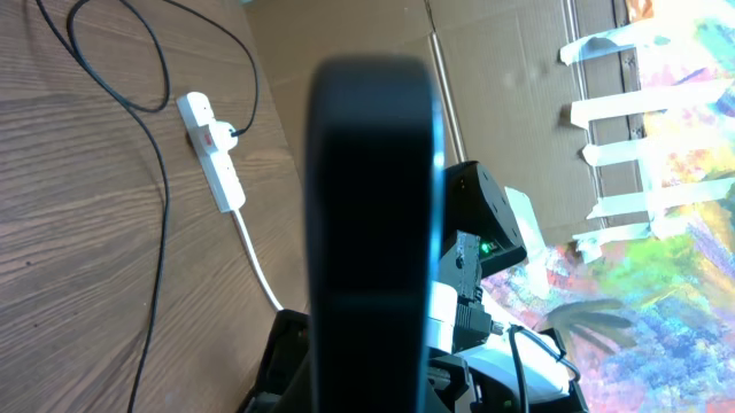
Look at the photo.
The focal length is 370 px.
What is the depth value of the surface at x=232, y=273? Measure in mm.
643 mm
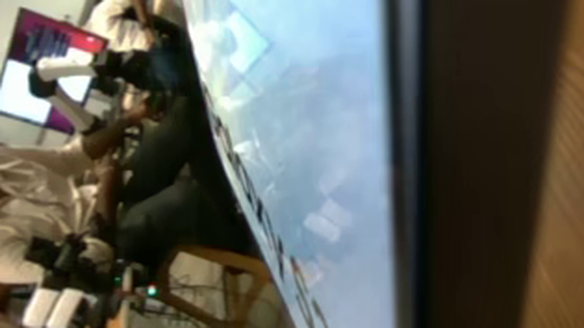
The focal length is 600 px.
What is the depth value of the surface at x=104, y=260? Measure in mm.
1944 mm
